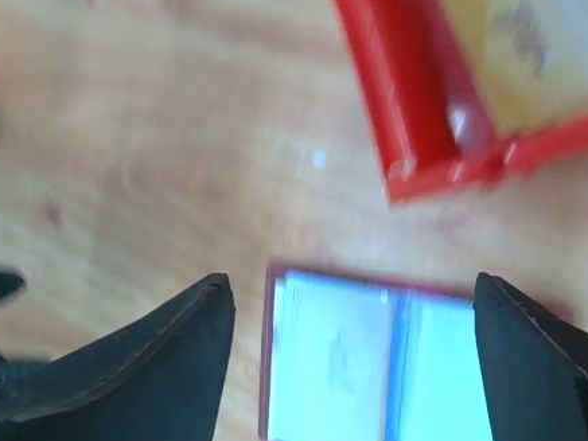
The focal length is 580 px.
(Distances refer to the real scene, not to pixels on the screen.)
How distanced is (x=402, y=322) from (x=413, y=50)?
0.129 meters

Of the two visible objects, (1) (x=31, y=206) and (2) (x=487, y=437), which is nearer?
(2) (x=487, y=437)

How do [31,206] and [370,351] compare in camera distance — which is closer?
[370,351]

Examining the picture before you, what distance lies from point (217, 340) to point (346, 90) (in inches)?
7.51

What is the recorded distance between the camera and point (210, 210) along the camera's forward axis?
0.340 meters

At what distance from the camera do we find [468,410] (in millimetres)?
265

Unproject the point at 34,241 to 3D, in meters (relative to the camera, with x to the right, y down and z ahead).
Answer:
(-0.174, 0.014, 0.409)

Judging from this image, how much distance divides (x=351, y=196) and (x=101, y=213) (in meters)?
0.171

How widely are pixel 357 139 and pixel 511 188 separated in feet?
0.267

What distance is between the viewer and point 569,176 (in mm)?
248

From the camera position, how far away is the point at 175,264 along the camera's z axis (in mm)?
355

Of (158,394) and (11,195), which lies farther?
(11,195)

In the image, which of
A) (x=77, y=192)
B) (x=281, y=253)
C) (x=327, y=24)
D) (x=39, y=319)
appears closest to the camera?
(x=327, y=24)

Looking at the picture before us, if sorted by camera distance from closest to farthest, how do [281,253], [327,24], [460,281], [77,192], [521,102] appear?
[521,102]
[460,281]
[327,24]
[281,253]
[77,192]

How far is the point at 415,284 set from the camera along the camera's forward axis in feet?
0.937

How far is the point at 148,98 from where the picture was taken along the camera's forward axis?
35.4cm

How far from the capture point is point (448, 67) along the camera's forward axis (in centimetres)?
26.5

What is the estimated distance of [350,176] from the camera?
298mm

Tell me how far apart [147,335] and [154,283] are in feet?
0.876

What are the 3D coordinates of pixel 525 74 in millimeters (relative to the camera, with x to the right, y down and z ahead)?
(103, -65, 247)

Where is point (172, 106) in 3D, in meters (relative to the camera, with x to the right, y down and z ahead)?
(-0.070, -0.066, 0.346)

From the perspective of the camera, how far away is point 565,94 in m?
0.239

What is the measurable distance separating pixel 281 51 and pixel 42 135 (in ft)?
0.603
